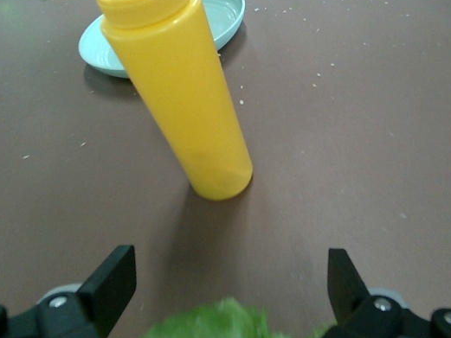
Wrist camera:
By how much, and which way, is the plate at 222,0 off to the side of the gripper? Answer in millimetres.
30 to the left

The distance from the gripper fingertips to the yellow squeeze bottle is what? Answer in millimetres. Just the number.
111

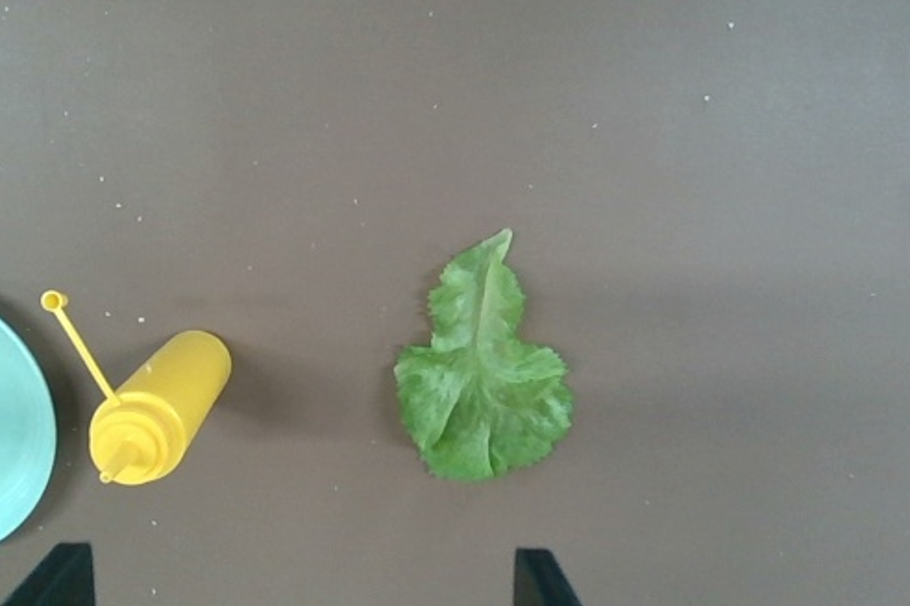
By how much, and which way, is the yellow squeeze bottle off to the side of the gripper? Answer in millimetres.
89 to the left

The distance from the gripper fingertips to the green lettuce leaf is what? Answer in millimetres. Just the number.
328

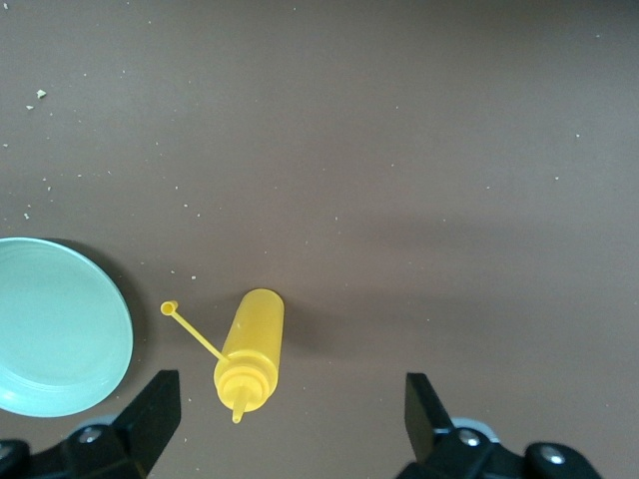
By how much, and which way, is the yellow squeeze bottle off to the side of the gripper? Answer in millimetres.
42 to the left

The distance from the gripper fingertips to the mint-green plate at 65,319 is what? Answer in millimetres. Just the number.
364

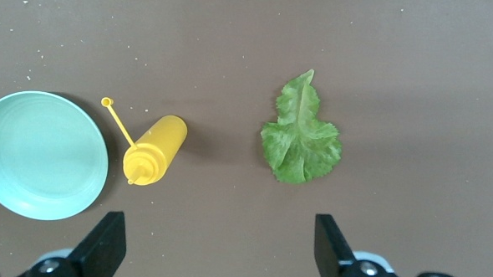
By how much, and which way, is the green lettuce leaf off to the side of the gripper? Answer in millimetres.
100 to the right

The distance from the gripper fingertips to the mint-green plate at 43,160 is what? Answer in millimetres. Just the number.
443

